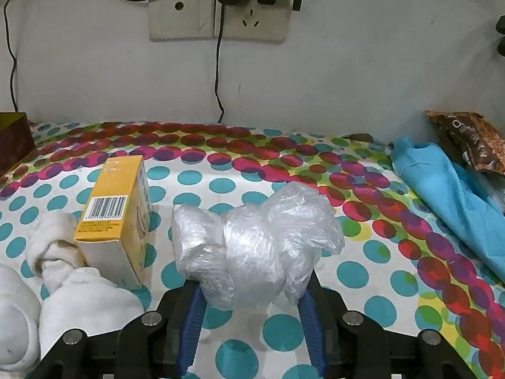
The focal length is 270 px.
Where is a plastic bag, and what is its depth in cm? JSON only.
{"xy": [251, 253], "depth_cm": 9.4}
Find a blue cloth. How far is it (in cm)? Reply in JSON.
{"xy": [423, 167], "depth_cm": 25.9}
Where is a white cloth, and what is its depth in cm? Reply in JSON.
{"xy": [53, 253], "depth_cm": 13.5}
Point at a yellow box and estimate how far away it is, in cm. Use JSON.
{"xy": [114, 223], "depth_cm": 13.6}
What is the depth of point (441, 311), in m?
0.150
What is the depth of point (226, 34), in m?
0.279
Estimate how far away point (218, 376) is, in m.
0.121
